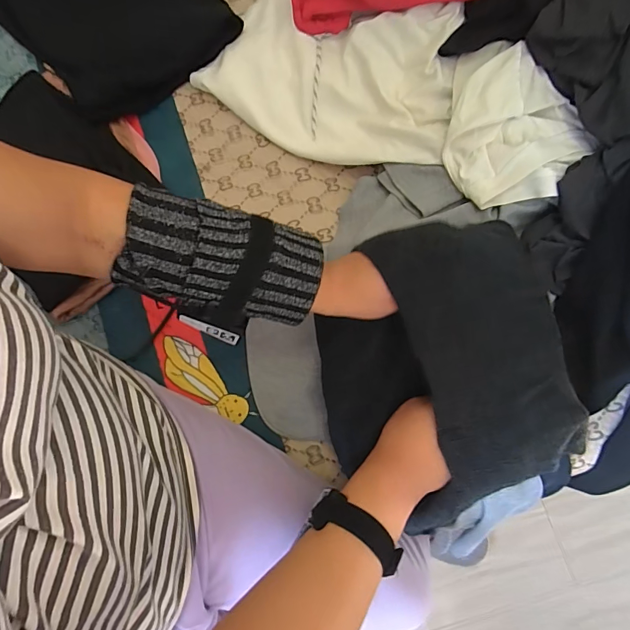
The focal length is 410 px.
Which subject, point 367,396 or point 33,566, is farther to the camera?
point 367,396

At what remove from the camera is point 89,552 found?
9.81 inches

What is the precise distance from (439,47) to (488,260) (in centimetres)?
32.5

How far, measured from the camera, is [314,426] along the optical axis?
1.692ft

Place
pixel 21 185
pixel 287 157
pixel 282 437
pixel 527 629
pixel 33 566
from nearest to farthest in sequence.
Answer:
pixel 33 566 < pixel 21 185 < pixel 282 437 < pixel 287 157 < pixel 527 629

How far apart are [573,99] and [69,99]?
65.4 cm

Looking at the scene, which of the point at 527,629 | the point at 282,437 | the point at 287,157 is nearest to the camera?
the point at 282,437

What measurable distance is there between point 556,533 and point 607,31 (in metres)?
0.914

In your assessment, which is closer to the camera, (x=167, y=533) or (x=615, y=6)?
(x=167, y=533)

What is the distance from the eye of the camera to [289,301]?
36.3 cm

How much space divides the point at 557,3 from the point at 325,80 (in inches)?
10.83

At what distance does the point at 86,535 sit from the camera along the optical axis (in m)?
0.250

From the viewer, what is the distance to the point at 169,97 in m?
0.608

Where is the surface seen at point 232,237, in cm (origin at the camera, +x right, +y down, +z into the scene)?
(-6.9, -6.5, 34.2)

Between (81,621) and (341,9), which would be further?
(341,9)

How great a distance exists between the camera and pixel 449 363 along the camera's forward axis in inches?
13.83

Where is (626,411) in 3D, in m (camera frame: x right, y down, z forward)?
(0.384, 0.118, 0.503)

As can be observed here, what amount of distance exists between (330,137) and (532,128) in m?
0.254

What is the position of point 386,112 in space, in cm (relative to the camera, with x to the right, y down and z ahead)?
(9.4, -26.7, 53.9)

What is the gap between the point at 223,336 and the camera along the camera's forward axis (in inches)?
16.53

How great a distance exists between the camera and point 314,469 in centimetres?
50.5

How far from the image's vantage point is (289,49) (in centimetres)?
57.4

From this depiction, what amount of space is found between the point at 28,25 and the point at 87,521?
0.730 metres
